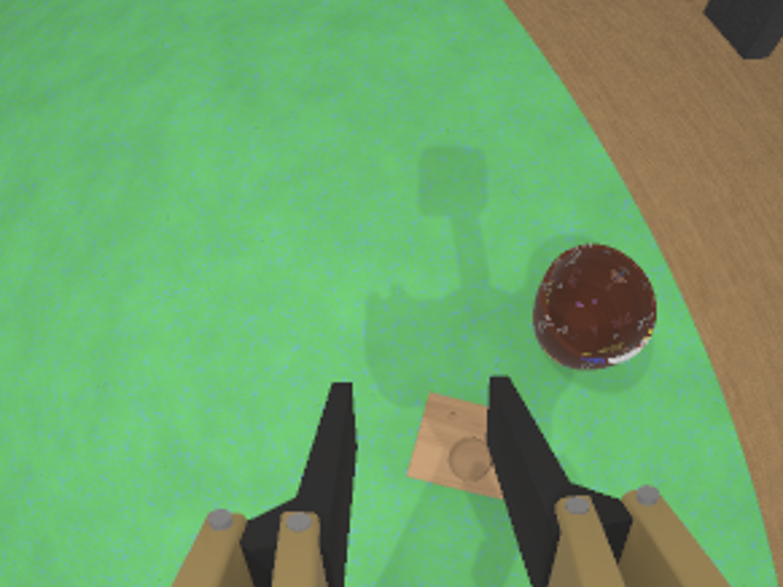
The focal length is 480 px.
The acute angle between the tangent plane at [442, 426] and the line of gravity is 87°.
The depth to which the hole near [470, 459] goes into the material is 0.8 cm.
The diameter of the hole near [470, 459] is 2.6 cm.
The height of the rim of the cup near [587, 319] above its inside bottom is 5.8 cm.
